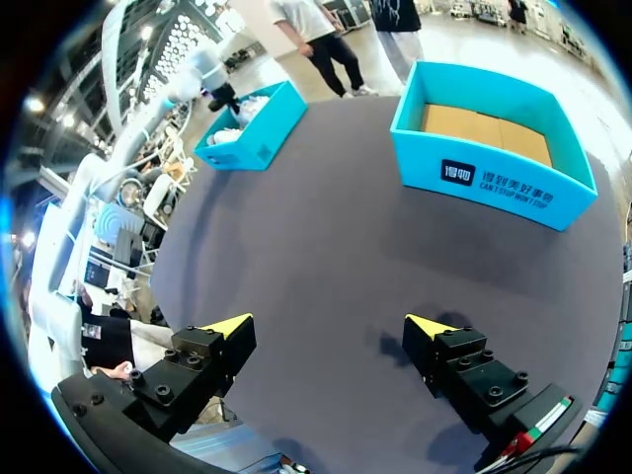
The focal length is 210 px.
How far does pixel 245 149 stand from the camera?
0.499 meters

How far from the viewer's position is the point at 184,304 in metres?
0.554

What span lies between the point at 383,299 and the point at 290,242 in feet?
0.757

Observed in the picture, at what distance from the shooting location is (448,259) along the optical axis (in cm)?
30.4

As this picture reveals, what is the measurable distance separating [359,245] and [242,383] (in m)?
0.416

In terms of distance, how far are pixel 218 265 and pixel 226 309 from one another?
0.446 ft

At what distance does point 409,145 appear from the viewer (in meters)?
0.274

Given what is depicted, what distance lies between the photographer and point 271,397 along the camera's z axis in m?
0.336

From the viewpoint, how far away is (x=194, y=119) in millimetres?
4765

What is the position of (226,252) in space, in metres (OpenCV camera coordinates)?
(-0.288, 0.026, 0.529)

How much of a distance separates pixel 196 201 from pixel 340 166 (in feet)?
2.137

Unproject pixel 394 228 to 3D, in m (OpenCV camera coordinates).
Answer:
(0.116, -0.026, 0.363)

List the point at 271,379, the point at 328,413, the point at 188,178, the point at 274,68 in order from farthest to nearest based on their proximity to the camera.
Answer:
the point at 274,68 → the point at 188,178 → the point at 271,379 → the point at 328,413

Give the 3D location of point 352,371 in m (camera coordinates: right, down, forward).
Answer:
(0.037, 0.219, 0.303)

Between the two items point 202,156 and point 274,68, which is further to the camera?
point 274,68

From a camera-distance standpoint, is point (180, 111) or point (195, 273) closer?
point (195, 273)

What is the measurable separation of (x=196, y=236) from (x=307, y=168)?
1.566 feet

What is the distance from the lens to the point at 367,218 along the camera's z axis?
39.1 centimetres

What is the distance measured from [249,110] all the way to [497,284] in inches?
34.24

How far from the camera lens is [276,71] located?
323.5 centimetres

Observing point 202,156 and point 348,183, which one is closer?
point 348,183

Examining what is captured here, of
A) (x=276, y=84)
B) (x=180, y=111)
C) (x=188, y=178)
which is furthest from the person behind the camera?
(x=180, y=111)

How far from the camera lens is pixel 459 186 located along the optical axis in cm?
29.8
